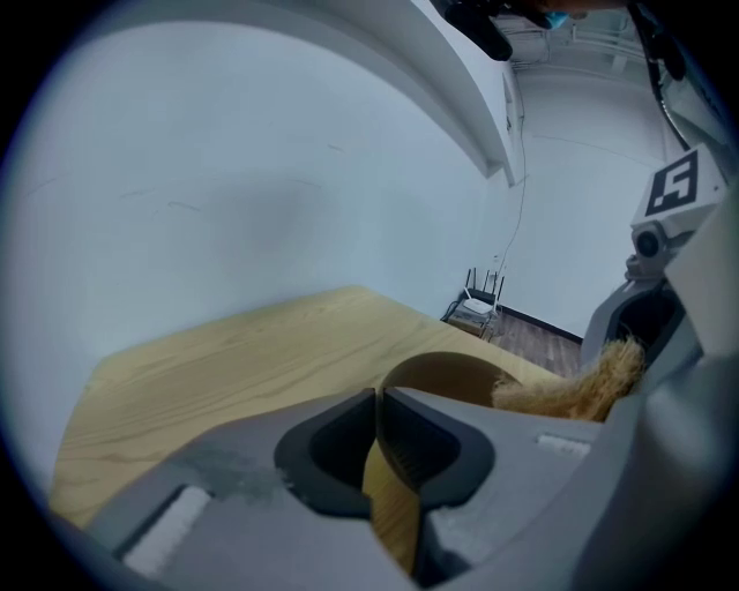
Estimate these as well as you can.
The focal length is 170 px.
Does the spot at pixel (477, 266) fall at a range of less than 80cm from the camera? no
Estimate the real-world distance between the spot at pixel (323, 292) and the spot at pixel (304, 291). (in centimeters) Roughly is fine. ~4cm
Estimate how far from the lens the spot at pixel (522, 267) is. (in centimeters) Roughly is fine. ~153cm
